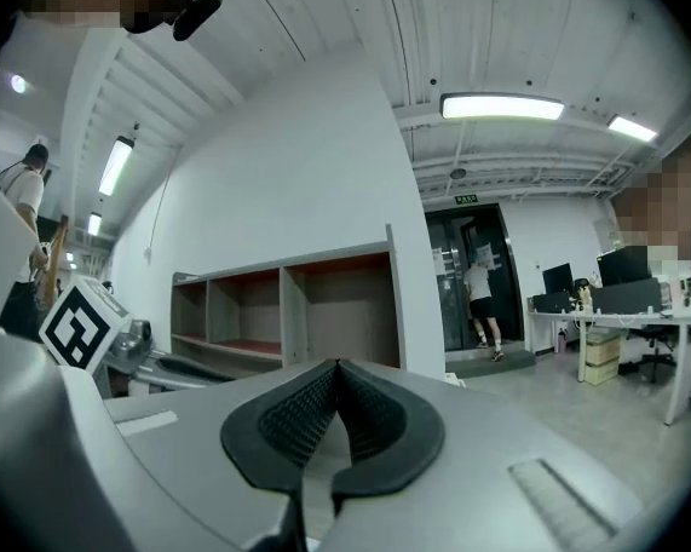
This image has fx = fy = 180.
Q1. Tell me: pixel x=332, y=116 or pixel x=491, y=246, which is nearer the camera?
A1. Pixel x=332, y=116.

Q2. Pixel x=483, y=127 or pixel x=460, y=239, farther from camera?
A2. Pixel x=460, y=239.

Q3. Which of these two is further from the camera: pixel x=495, y=194, pixel x=427, y=341?
A3. Pixel x=495, y=194.

Q4. From the camera, how far is pixel x=432, y=145 in centimetres? Roughly is fine. Spell it out.
A4. One hundred seventy-five centimetres.

Q5. Any idea how far pixel x=483, y=127 is from pixel x=491, y=246 in centimetres? Roughly is fine. Spell it out.
A5. One hundred ninety-two centimetres.

